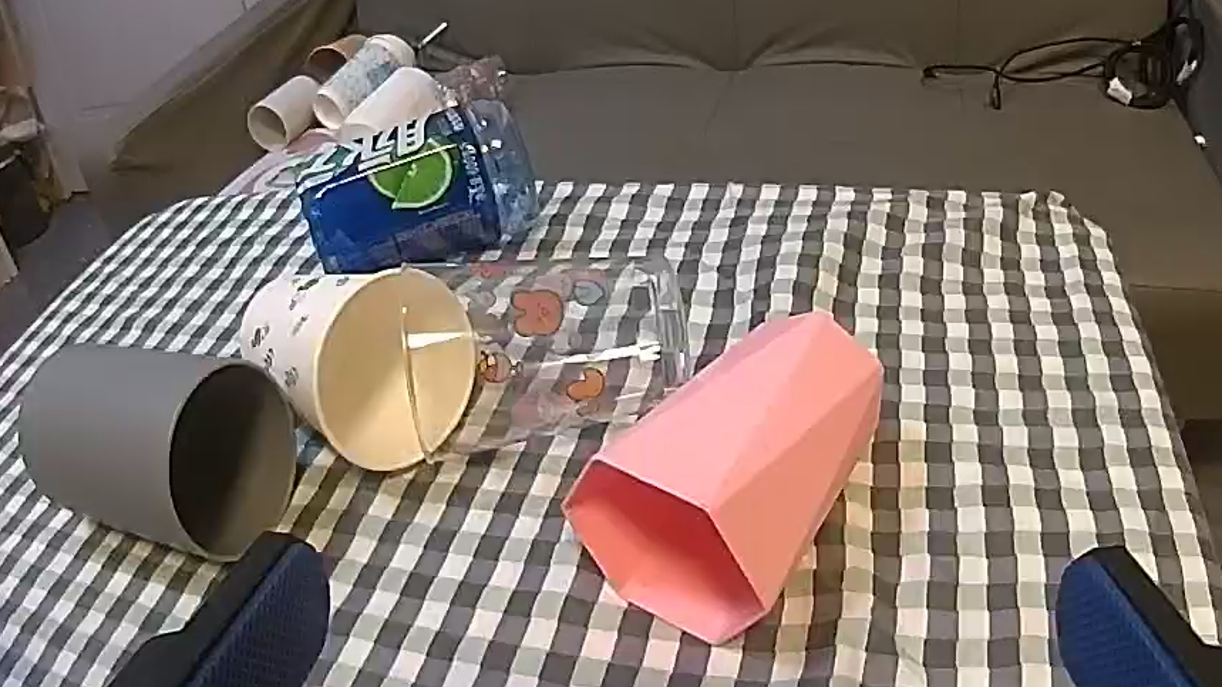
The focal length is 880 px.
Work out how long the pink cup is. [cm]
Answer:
Approximately 10.8cm
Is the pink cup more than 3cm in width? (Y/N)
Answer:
Y
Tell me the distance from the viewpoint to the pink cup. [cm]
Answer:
Approximately 22.5cm
